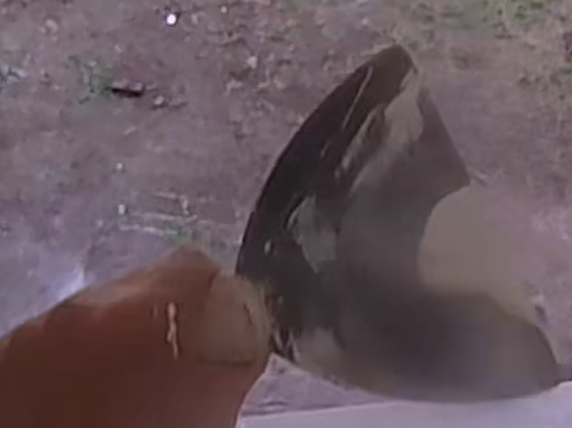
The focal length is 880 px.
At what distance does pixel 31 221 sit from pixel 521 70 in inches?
63.58

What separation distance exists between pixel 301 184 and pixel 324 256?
3.0cm

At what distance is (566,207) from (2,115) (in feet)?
5.791

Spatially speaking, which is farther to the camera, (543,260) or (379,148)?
(543,260)

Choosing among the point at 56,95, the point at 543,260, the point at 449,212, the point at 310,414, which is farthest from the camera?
the point at 56,95

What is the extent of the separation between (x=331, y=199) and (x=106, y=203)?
2.493 meters

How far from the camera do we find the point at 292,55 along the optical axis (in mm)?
2914

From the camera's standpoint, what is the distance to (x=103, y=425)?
0.322 metres

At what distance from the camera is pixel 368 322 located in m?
0.345

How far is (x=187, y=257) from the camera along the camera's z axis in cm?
34.5

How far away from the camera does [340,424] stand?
2223 mm

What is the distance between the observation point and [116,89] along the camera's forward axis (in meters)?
2.859

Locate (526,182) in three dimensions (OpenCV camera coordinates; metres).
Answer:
(0.713, -0.093, 2.594)

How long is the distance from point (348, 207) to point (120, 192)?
8.182 ft

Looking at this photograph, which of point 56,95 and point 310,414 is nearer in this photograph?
point 310,414

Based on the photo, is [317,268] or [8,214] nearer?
[317,268]

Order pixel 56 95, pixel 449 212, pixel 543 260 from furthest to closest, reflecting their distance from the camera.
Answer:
pixel 56 95 → pixel 543 260 → pixel 449 212

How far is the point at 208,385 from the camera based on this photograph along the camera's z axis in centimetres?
34.0

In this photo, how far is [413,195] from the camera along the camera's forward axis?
34.4 cm

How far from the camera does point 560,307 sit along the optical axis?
97.81 inches

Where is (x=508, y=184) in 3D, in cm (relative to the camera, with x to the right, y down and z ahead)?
(65.2, -8.7, 255.5)

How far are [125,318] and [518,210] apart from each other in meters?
2.354

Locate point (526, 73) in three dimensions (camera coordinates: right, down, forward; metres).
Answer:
(0.769, -0.450, 2.795)
